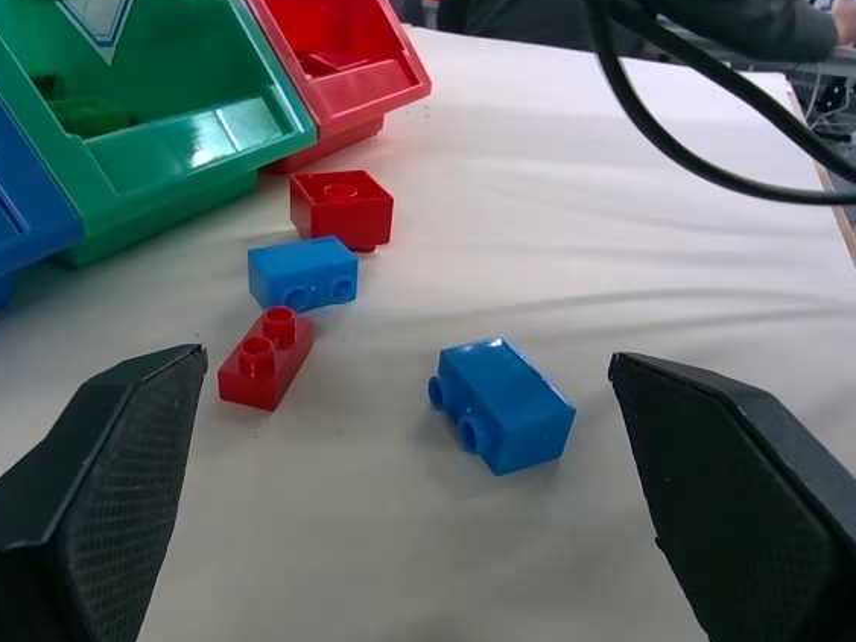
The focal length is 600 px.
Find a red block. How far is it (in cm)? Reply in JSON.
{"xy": [259, 371], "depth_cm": 15.9}
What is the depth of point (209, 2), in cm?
25.8
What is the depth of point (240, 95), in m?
0.271
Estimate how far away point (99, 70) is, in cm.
29.9
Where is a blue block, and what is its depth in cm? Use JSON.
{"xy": [513, 420], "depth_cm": 13.9}
